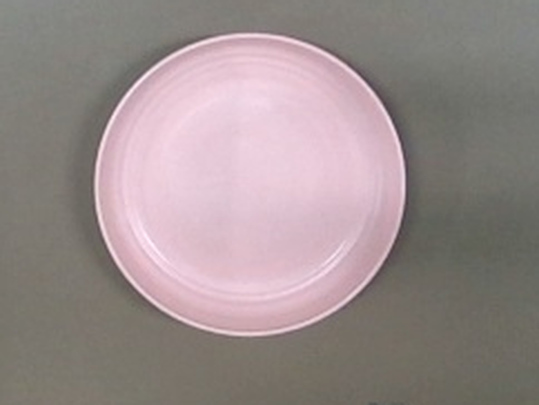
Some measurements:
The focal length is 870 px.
Determine the physical width of the pink plate.
(A) 0.203 m
(B) 0.327 m
Answer: (A)
Camera distance of the pink plate?
(A) 1.251 m
(B) 0.574 m
(C) 2.726 m
Answer: (B)
